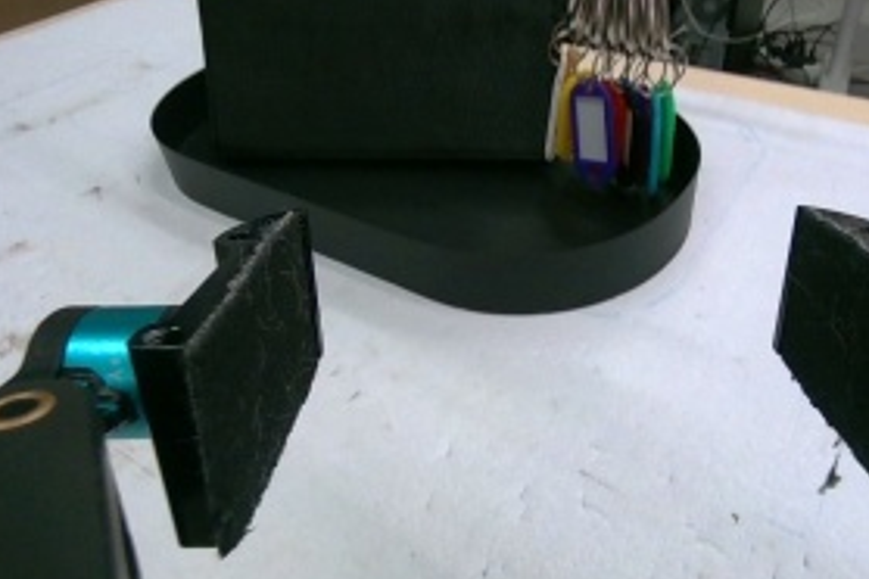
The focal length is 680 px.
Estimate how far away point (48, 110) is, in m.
0.45
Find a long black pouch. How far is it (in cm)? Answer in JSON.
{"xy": [378, 63], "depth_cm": 33.3}
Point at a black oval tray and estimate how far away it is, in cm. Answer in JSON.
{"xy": [493, 235], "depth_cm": 30.1}
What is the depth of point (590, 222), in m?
0.30
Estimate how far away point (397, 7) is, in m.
0.33
